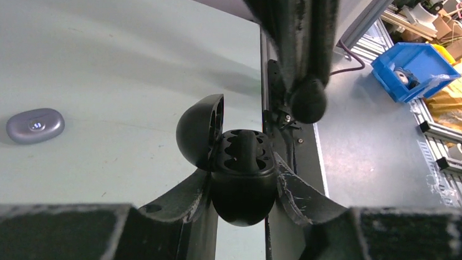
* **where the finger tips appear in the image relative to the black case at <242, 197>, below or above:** above
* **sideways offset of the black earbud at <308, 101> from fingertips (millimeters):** 27 to the right
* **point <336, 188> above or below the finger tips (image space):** below
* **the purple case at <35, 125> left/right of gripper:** left
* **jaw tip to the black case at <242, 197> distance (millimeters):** 61
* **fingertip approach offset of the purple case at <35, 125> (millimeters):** 149
